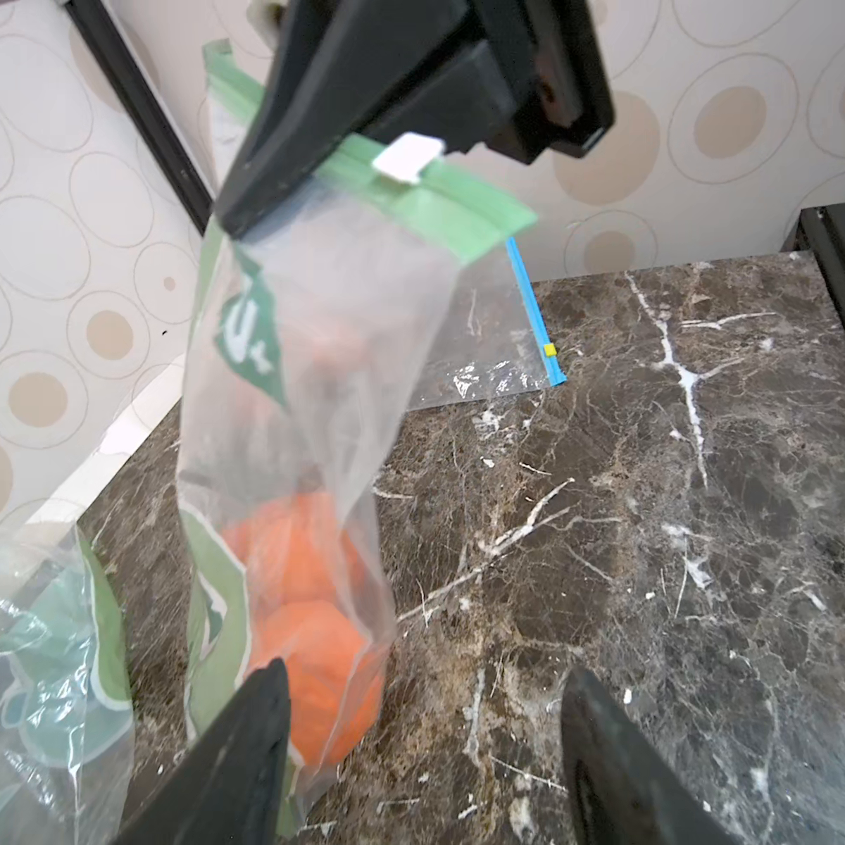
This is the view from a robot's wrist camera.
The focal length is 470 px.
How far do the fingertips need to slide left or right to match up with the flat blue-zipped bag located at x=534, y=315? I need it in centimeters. Something like 11.5 centimeters to the right.
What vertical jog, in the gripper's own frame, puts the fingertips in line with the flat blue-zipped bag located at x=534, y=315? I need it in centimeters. It's 4.0 centimeters down.
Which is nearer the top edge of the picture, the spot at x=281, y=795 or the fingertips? The fingertips are closer to the top edge than the spot at x=281, y=795.
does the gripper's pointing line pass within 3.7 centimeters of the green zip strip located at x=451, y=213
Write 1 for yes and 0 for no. 0
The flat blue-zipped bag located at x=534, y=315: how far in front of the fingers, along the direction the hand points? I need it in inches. Still 16.1 inches.
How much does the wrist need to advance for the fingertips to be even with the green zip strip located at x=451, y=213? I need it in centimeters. Something like 2.1 centimeters.
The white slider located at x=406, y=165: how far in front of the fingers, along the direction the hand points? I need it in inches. Close to 1.4 inches.
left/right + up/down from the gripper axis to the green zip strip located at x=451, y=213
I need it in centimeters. Go 0.5 centimeters to the right and 8.1 centimeters up.
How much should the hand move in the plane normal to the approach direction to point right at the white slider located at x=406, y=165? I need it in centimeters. The sideways and vertical offset from the gripper's axis to the white slider located at x=406, y=165 is 0.3 centimeters to the left and 8.8 centimeters up.
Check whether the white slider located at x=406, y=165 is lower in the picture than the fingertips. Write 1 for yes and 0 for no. 0.
